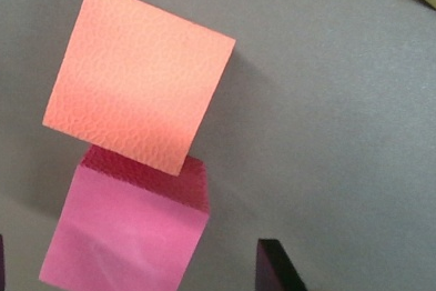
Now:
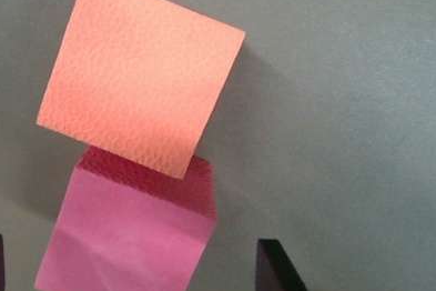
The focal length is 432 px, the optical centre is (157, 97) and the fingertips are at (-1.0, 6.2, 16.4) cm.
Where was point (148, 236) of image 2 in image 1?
[147, 230]
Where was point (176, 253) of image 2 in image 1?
[173, 246]
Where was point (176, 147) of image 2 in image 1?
[172, 146]
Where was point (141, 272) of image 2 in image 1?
[140, 264]
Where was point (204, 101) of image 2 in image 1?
[198, 104]
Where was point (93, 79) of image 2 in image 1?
[95, 83]
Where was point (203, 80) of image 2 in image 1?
[197, 84]
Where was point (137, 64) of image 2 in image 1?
[135, 69]
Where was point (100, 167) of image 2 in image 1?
[101, 165]
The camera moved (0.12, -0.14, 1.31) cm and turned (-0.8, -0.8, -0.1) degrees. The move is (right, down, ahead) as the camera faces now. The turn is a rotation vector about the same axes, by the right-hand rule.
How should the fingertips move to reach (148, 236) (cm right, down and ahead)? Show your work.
Match in image 1: (147, 230)
Lens distortion: small
Without the rotation = (147, 230) rotated by (0.8, 0.8, 0.1) degrees = (153, 223)
Shift in y = 223 - 236 = -13 px
Pixels from centre = 223 - 97 = 126 px
Depth = (focal length · move down - pixels from centre · move ahead) / shift = (432 · (-0.14) - 126 · 1.31) / (-13) = (-60.48 - 165.06) / (-13) = -225.54 / (-13) = 17.3 cm
Right of the camera = (x - centre x) · depth / focal length = (148 - 157) · 17.3 / 432 = -0.4 cm
Down from the camera = (y - centre y) · depth / focal length = (236 - 97) · 17.3 / 432 = 5.6 cm
Offset = (right, down, depth) - fingertips = (-0.4, 5.6, 17.3) - (-1.0, 6.2, 16.4) = (0.6, -0.6, 0.9) cm
Would closing now pinch that exact spot? maybe
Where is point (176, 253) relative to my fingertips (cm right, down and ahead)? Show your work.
Match in image 1: (173, 246)
Lens distortion: small
Without the rotation = (173, 246) rotated by (0.8, 0.8, 0.1) degrees = (179, 239)
Shift in y = 239 - 253 = -14 px
Pixels from centre = 239 - 97 = 142 px
Depth = (focal length · move down - pixels from centre · move ahead) / shift = (432 · (-0.14) - 142 · 1.31) / (-14) = (-60.48 - 186.02) / (-14) = -246.5 / (-14) = 17.6 cm
Right of the camera = (x - centre x) · depth / focal length = (176 - 157) · 17.6 / 432 = 0.8 cm
Down from the camera = (y - centre y) · depth / focal length = (253 - 97) · 17.6 / 432 = 6.4 cm
Offset = (right, down, depth) - fingertips = (0.8, 6.4, 17.6) - (-1.0, 6.2, 16.4) = (1.8, 0.2, 1.2) cm
Would closing now pinch that exact spot? maybe
